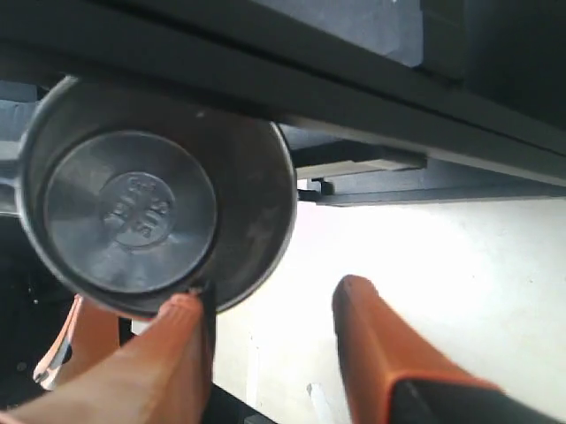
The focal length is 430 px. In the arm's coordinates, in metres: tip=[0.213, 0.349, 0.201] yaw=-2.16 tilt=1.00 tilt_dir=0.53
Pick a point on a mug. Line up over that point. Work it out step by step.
Mug: at (133, 212)
Where the gripper would land: right of the image
Offset right in the image ≈ -0.048 m
Offset up in the image ≈ 0.025 m
Image right, in the arm's axes = (cos(yaw), sin(yaw)) = (cos(-2.16), sin(-2.16)) = (-0.556, -0.831)
Image up, in the arm's axes = (-sin(yaw), cos(yaw)) = (0.831, -0.556)
Move = offset right × image right + offset up × image up = -0.048 × (-0.556, -0.831) + 0.025 × (0.831, -0.556) = (0.047, 0.026) m
Target = tip + move = (0.213, 0.349) + (0.047, 0.026) = (0.260, 0.375) m
Length of the move = √(0.047² + 0.026²) = 0.054 m
Already lined up (within 0.02 m)? 0.054 ≥ 0.02, so no
